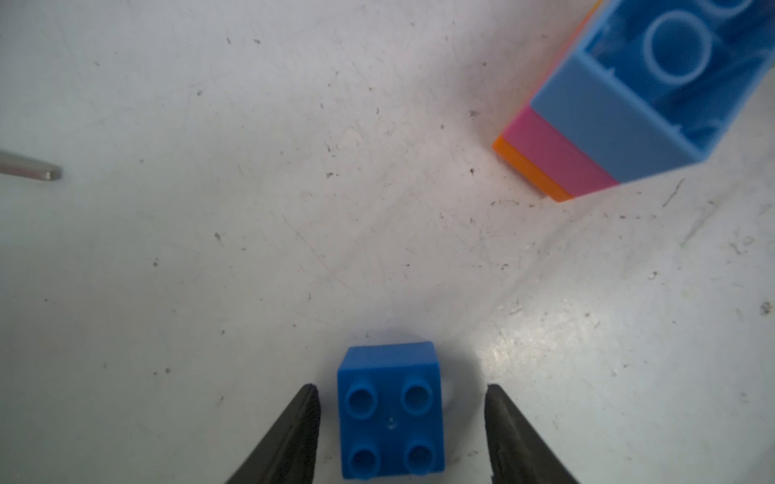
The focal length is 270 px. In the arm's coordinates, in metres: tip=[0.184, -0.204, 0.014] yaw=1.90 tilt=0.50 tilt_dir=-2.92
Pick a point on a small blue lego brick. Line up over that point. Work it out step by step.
Small blue lego brick: pixel (388, 378)
Going straight down, the gripper lands at: (401, 396)
Offset right in the picture ≈ -0.004 m
Offset up in the picture ≈ 0.014 m
Picture right, in the arm's axes = (cos(yaw), sin(yaw)) = (cos(1.90), sin(1.90)) = (-0.323, 0.946)
Picture up, in the arm's axes = (-sin(yaw), cos(yaw)) = (-0.946, -0.323)
Move = offset right · picture right + offset up · picture up = -0.004 · (-0.323, 0.946) + 0.014 · (-0.946, -0.323) = (-0.012, -0.008) m
Target = tip + move = (0.184, -0.204) + (-0.012, -0.008) = (0.172, -0.212) m
Length of the move = √((-0.012)² + (-0.008)²) = 0.014 m
Lined up before moving (within 0.02 m)? 0.014 < 0.02, so yes
